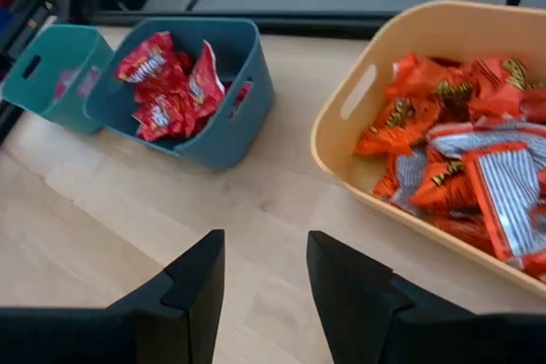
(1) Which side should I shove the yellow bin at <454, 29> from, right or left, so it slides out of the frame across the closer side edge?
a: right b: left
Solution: b
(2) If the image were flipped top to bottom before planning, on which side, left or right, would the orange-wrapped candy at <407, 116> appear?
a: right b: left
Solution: a
